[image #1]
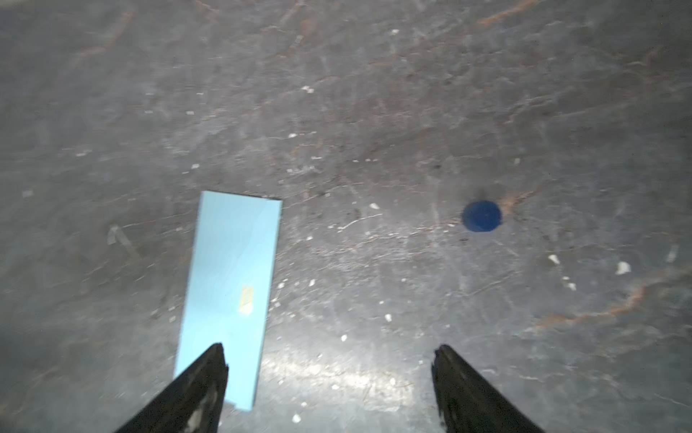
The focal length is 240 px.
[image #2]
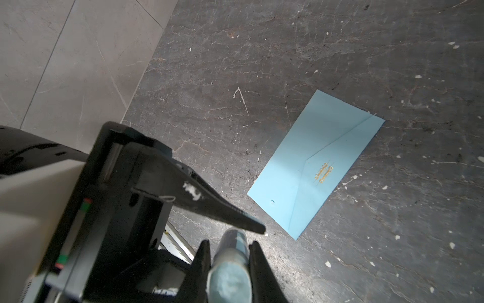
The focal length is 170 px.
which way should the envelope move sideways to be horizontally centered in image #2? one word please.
Left
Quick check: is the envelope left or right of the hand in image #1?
Left
